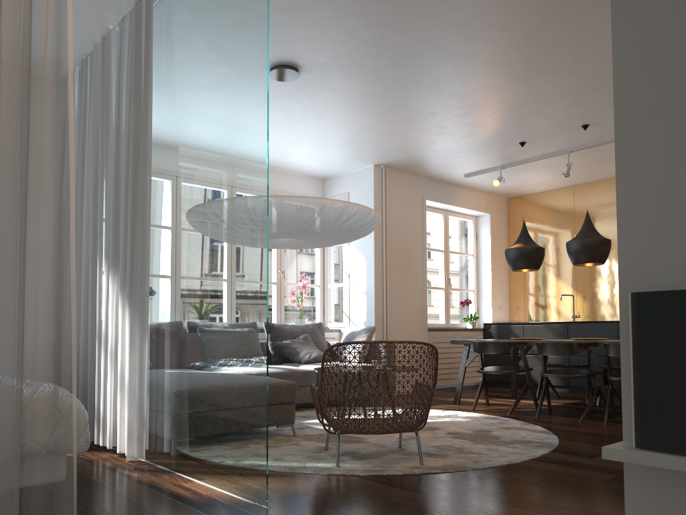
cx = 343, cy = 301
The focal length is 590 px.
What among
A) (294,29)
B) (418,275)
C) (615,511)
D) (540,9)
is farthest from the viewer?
(418,275)

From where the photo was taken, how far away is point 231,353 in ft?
9.32

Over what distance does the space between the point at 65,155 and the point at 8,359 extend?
0.74 meters

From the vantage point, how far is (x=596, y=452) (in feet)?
12.2

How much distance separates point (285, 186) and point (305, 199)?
3.73 metres

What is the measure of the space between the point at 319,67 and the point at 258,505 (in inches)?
130

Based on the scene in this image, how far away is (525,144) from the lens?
6.43 meters

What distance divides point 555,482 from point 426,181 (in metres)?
5.41

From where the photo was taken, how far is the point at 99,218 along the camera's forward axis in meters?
3.90

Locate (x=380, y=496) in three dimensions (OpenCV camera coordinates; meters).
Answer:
(0.17, 0.90, 2.76)

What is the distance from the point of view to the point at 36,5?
6.86 ft

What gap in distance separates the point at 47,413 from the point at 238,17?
2030 mm

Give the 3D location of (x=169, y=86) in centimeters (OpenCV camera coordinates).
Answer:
(-101, -125, 345)

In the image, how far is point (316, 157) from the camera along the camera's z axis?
270 inches

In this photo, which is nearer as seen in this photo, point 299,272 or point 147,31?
point 147,31

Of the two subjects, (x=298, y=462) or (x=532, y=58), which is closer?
(x=298, y=462)

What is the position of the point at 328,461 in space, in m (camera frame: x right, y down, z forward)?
(-0.08, 0.93, 3.46)

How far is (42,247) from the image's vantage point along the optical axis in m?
2.02

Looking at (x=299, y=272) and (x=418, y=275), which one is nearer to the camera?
(x=418, y=275)

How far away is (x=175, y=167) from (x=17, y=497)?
79.0 inches

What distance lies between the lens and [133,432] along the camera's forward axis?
3307 mm

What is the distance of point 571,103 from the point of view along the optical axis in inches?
208

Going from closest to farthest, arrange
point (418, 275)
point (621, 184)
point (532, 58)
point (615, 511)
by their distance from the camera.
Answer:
point (621, 184)
point (615, 511)
point (532, 58)
point (418, 275)
